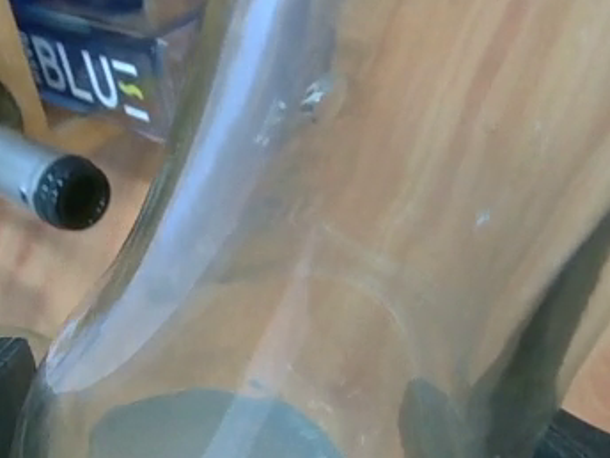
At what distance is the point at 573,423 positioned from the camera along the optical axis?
11.1 cm

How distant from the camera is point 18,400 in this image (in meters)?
0.131

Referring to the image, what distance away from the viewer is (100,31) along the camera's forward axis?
0.380 metres

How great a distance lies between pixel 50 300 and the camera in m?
0.514

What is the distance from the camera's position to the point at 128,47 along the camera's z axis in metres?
0.367

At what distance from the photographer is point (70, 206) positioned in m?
0.285

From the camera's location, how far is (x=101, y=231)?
19.71 inches

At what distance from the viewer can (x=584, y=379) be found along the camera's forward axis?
320 mm

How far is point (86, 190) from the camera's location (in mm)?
288
